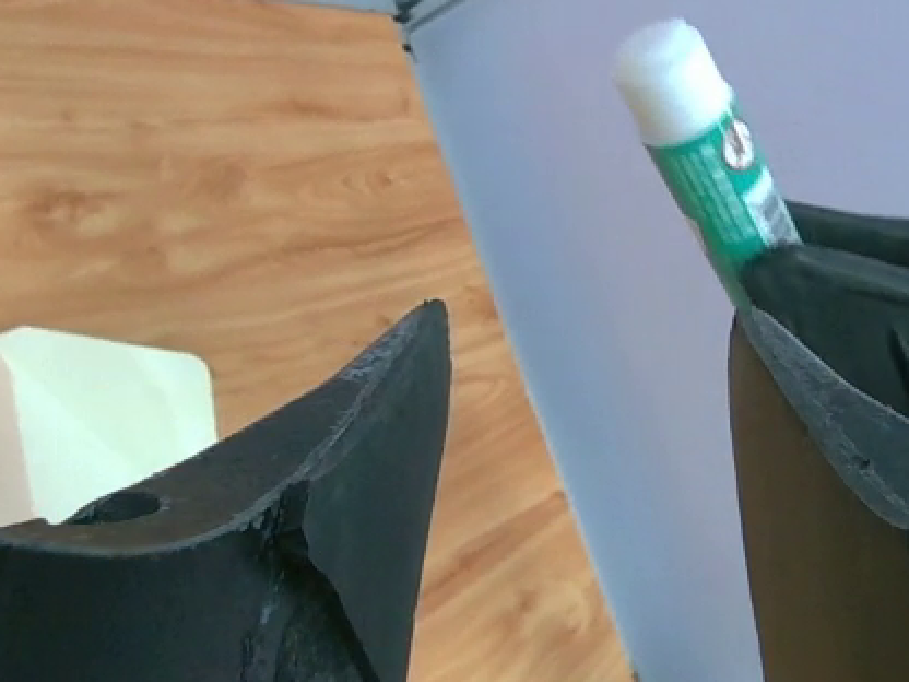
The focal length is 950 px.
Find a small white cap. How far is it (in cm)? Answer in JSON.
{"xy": [674, 90], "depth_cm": 16.7}
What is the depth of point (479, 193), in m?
0.916
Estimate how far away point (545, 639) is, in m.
0.731
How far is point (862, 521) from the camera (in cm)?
7.8
